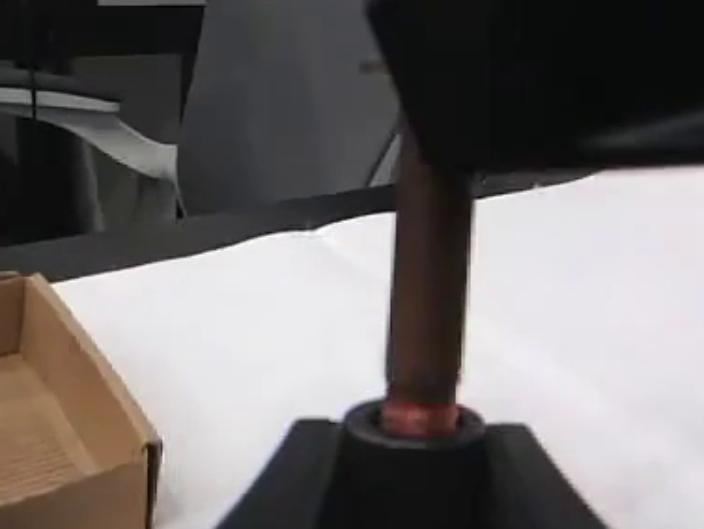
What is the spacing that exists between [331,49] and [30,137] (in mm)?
1386

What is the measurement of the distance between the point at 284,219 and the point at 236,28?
0.575 meters

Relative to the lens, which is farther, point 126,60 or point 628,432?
point 126,60

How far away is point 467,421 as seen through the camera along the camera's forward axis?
11.1 centimetres

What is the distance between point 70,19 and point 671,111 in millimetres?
1286

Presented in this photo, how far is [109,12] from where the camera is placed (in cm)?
129.1

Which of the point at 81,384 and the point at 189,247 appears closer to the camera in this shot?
the point at 81,384

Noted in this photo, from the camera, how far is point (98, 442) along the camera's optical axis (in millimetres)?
381

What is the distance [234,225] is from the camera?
2.056 ft

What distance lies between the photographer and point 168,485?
378mm

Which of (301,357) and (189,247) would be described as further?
(189,247)

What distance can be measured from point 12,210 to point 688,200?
1727 mm

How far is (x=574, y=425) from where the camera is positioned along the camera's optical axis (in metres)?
0.438

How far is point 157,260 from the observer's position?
568 millimetres

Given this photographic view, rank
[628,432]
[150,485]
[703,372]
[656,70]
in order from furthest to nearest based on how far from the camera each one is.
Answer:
[703,372] → [628,432] → [150,485] → [656,70]

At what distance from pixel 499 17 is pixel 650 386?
425 millimetres

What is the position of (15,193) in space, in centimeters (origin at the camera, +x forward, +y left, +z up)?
(220.6, 78.3, 16.7)

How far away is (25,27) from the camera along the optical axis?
47.53 inches

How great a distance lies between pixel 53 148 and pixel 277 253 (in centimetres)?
169.0

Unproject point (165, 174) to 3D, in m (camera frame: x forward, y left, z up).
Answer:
(1.320, 0.264, 0.128)

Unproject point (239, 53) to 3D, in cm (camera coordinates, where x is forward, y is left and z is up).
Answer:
(114.2, 13.8, 26.1)

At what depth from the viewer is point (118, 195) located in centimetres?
191.7

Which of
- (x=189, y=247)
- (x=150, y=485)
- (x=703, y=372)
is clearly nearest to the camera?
(x=150, y=485)
